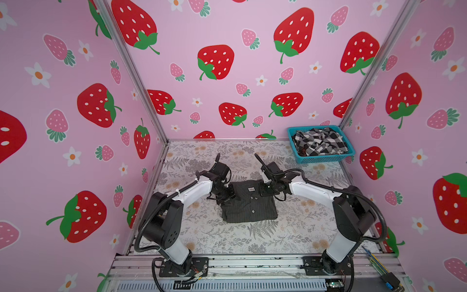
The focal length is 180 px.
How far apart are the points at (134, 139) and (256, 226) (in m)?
0.765
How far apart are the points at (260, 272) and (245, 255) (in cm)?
8.8
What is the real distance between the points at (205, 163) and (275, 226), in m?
0.552
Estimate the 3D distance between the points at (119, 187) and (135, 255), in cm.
31.4
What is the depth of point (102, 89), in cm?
70.7
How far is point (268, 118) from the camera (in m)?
1.146
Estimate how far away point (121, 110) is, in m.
0.819
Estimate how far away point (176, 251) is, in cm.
57.9
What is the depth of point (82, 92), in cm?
62.2
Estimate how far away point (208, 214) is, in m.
0.903
